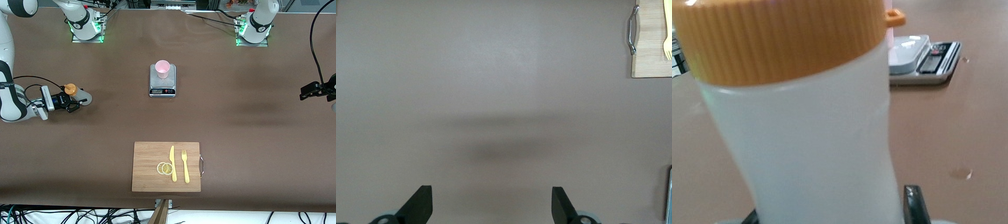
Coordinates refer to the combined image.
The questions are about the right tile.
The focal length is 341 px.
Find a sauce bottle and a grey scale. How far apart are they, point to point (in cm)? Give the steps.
Sauce bottle: pixel (808, 131), depth ≈ 9.4 cm
Grey scale: pixel (926, 59), depth ≈ 53.3 cm
Offset in the image plane ≈ 11.3 cm
Depth offset = 53.3 − 9.4 = 43.9 cm
Distance = √(offset in the image plane² + depth offset²) = √(11.3² + 43.9²) = 45.3 cm
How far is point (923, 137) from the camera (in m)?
0.365
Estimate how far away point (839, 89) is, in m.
0.093
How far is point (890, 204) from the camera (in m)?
0.122
